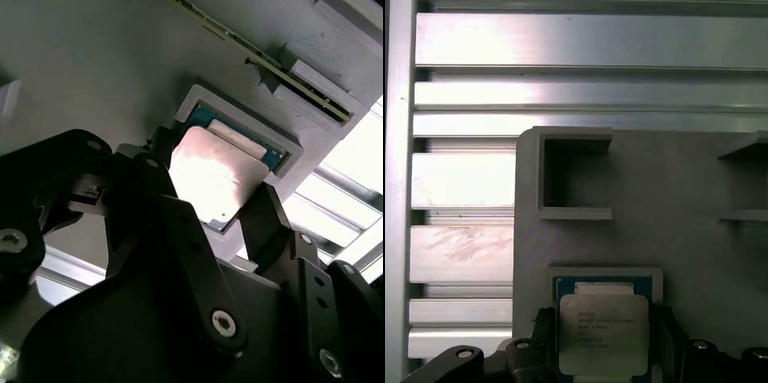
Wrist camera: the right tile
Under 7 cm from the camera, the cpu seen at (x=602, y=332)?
No.
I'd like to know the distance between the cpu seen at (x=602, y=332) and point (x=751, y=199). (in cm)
10.4
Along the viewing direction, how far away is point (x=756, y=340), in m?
0.162
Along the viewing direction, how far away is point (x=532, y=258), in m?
0.166
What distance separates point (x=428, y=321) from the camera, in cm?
17.1
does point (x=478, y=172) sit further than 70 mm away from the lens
Yes.
